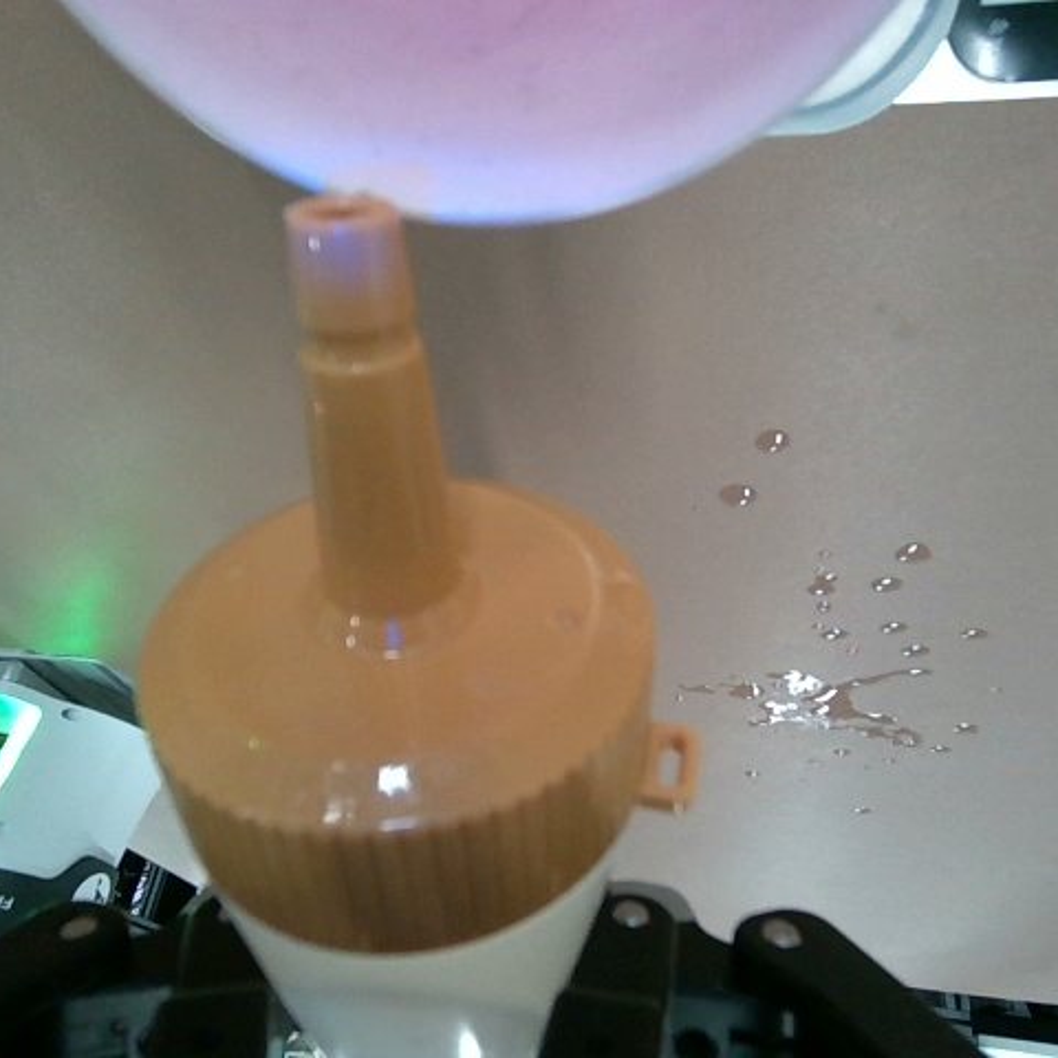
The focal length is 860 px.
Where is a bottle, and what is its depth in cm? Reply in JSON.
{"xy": [395, 682], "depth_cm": 9.4}
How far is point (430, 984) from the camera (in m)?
0.10
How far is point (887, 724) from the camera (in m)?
0.45
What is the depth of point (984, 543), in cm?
31.4
